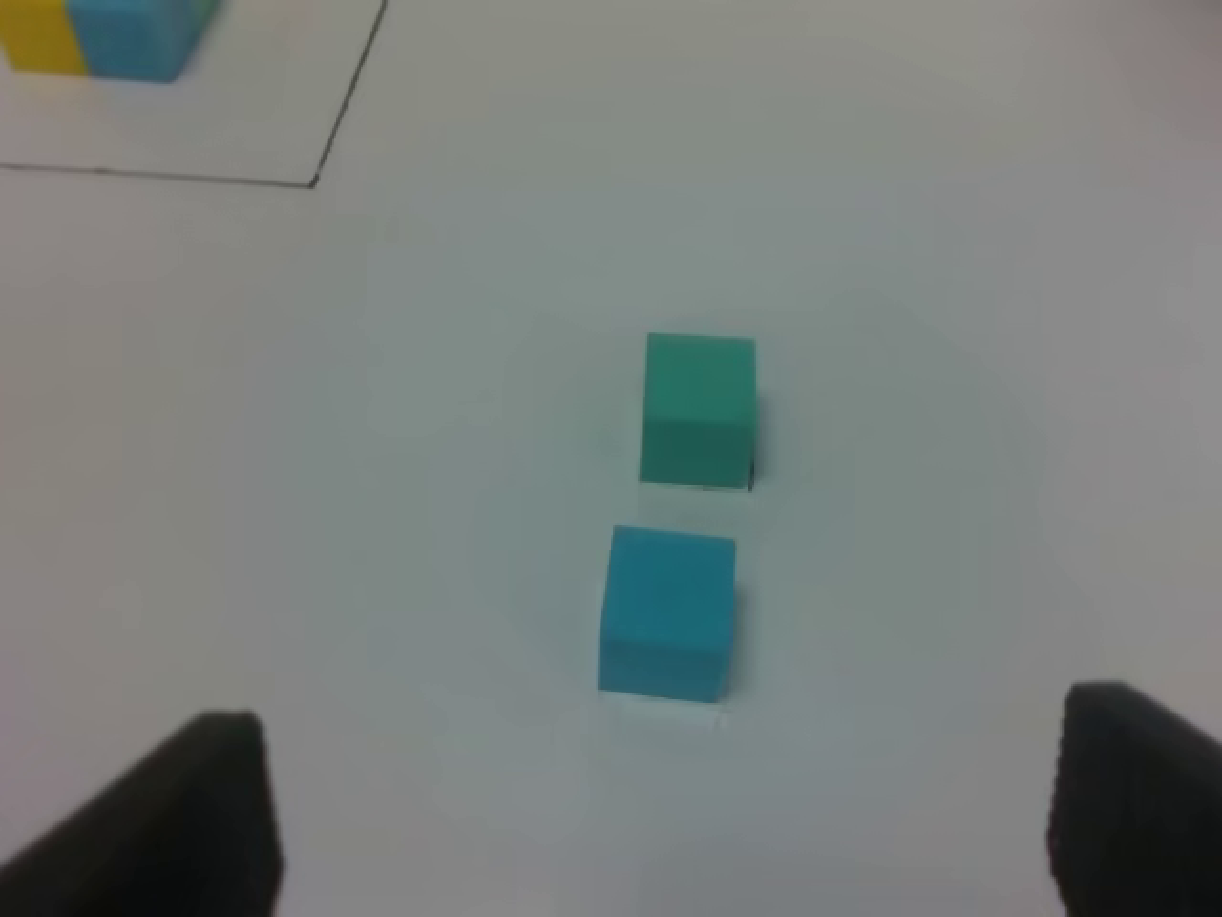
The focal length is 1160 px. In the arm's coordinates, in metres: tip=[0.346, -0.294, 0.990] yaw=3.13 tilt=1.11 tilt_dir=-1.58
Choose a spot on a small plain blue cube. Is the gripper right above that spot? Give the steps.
Small plain blue cube: pixel (669, 606)
Spot straight below the gripper: below the picture
Gap right in the picture ≈ 0.021 m
Gap up in the picture ≈ 0.144 m
Picture right, in the arm's axes = (cos(yaw), sin(yaw)) = (cos(3.13), sin(3.13)) = (-1.000, 0.012)
Picture up, in the arm's axes = (-sin(yaw), cos(yaw)) = (-0.012, -1.000)
Move = gap right · picture right + gap up · picture up = 0.021 · (-1.000, 0.012) + 0.144 · (-0.012, -1.000) = (-0.023, -0.144) m
Target = tip + move = (0.346, -0.294) + (-0.023, -0.144) = (0.323, -0.438) m
Distance to move = √((-0.023)² + (-0.144)²) = 0.146 m
Lined up (within 0.02 m)? 0.146 ≥ 0.02, so no
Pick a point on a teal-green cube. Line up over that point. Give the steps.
Teal-green cube: pixel (697, 440)
Spot straight below the gripper: below the picture
Gap right in the picture ≈ 0.035 m
Gap up in the picture ≈ 0.219 m
Picture right, in the arm's axes = (cos(yaw), sin(yaw)) = (cos(3.13), sin(3.13)) = (-1.000, 0.012)
Picture up, in the arm's axes = (-sin(yaw), cos(yaw)) = (-0.012, -1.000)
Move = gap right · picture right + gap up · picture up = 0.035 · (-1.000, 0.012) + 0.219 · (-0.012, -1.000) = (-0.038, -0.219) m
Target = tip + move = (0.346, -0.294) + (-0.038, -0.219) = (0.308, -0.513) m
Distance to move = √((-0.038)² + (-0.219)²) = 0.222 m
Lined up to begin with (within 0.02 m)? 0.222 ≥ 0.02, so no
